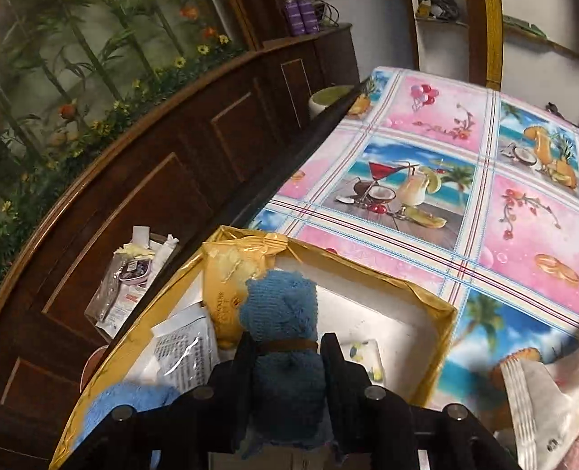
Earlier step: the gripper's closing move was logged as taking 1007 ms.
Input: How far off is the point at (305, 68) from whoever took this picture? I need it in inches. Answer in JSON.
Output: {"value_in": 43.2}
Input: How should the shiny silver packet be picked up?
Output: Pinch it gently by an edge so the wrapper doesn't tear.
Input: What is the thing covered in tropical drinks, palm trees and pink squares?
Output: It's a patterned tablecloth covering the table.
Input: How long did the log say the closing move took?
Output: 1007 ms
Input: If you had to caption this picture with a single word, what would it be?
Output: Sorting
Input: Please tell me the depth of the point at (133, 351) as seen from the camera. I need it in inches. Answer in JSON.
Output: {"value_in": 6.8}
Input: The dark blue roll near (285, 347) further away than the point at (487, 109)? Answer in JSON.
Output: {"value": false}
